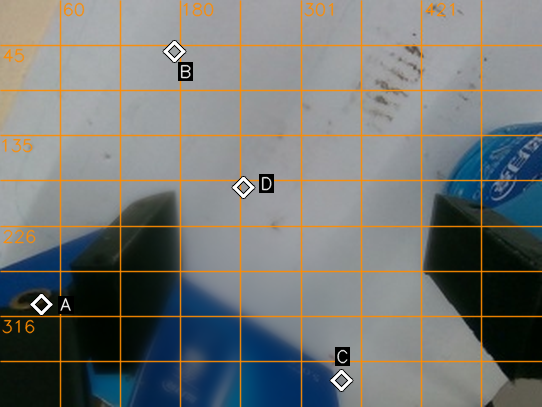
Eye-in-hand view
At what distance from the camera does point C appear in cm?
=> 34.0 cm
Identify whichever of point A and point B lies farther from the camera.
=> Point B
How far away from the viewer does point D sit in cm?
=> 31.4 cm
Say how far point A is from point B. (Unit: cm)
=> 27.5 cm
